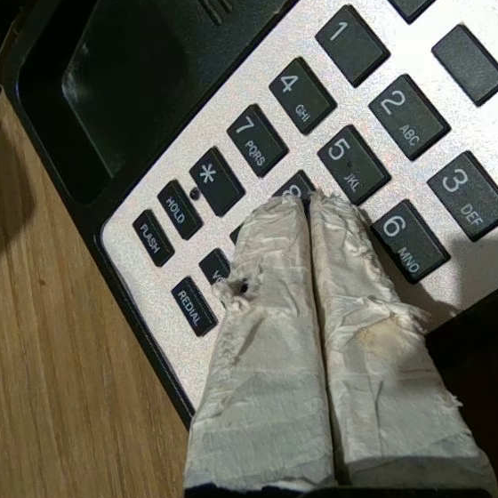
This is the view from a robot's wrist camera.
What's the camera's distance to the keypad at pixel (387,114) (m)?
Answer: Somewhere near 0.116 metres.
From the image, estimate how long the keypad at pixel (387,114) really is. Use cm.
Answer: 1.5 centimetres or so.
